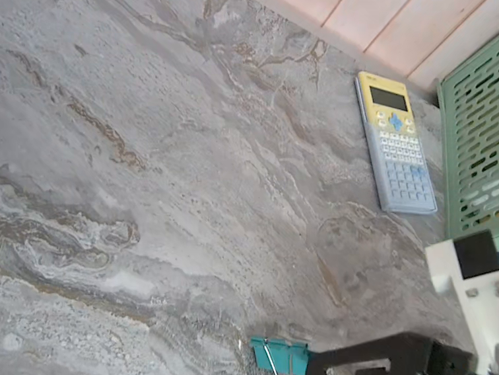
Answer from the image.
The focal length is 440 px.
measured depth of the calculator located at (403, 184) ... 0.492 m
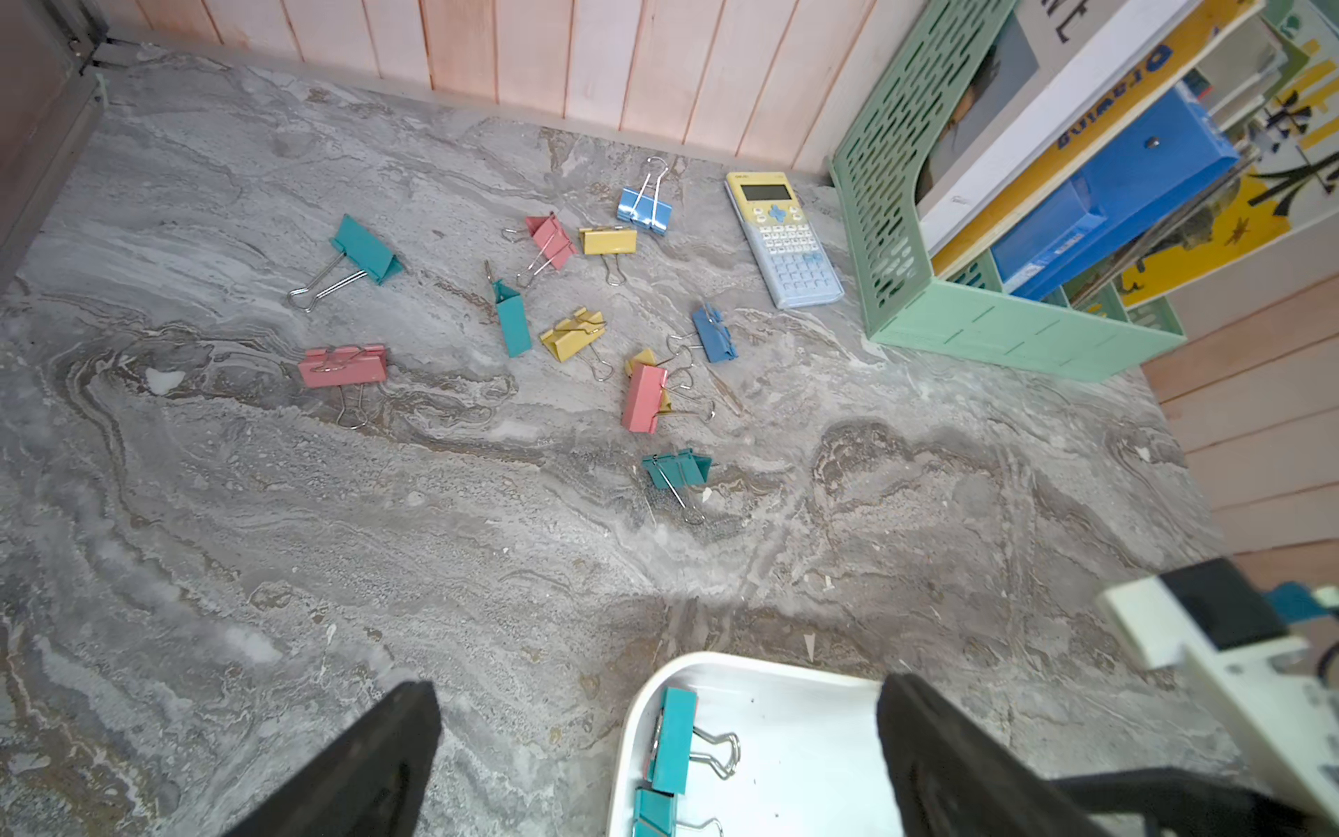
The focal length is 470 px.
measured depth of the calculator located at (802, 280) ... 0.474 m
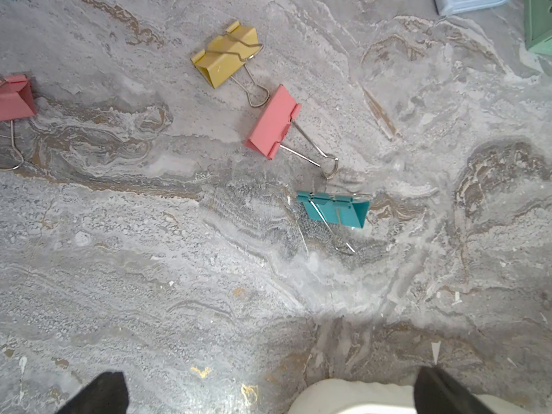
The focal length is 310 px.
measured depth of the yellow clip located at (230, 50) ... 0.230 m
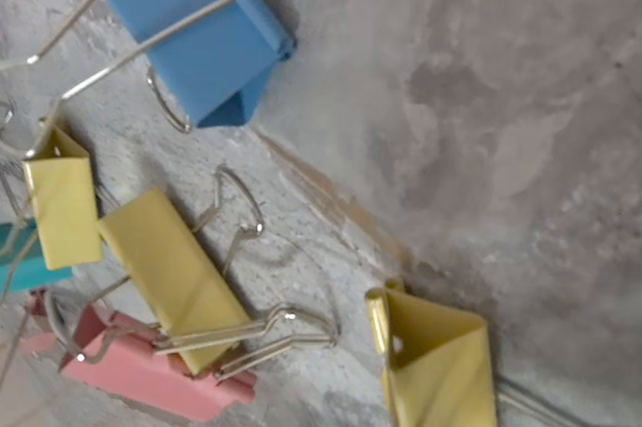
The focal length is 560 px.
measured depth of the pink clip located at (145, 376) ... 0.161 m
